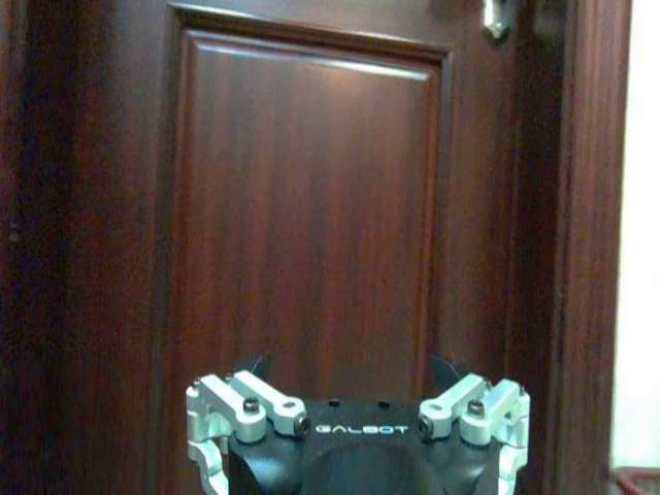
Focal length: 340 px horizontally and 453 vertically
camera-to-dark door located at (309, 206) distance: 535 mm
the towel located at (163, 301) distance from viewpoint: no towel in this image
